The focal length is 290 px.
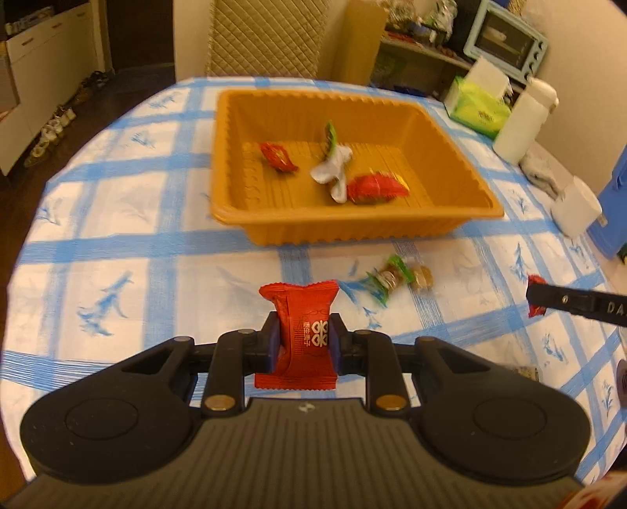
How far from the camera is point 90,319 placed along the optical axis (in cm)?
18.7

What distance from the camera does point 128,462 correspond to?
35mm

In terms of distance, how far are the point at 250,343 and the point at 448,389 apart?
0.215ft

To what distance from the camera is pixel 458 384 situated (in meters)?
0.061

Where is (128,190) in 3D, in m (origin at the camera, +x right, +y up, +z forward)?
(-0.194, 0.062, 0.271)

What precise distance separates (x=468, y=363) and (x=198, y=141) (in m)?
0.362

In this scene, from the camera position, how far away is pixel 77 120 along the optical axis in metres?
1.576

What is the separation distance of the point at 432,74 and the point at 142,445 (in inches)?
64.11

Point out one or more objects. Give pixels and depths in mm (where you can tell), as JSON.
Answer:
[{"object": "blue-checked tablecloth", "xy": [118, 251], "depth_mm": 229}, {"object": "clear-wrapped brown candy", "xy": [421, 277]}, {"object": "red snack packet", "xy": [302, 333], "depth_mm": 138}, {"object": "red bar", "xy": [372, 188], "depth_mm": 261}, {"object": "white torn wrapper", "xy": [333, 172], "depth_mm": 288}]

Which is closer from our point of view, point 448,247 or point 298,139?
point 448,247

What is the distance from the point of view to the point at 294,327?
13.9cm

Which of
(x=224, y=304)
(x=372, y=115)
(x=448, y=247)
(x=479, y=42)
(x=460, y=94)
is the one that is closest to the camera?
(x=224, y=304)

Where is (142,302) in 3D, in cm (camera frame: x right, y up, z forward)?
(-13.3, -4.4, 20.7)

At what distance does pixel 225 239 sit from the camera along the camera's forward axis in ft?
0.838

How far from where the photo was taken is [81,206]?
0.249 meters

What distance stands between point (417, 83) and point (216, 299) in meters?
1.488

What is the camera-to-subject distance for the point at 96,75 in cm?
182.8
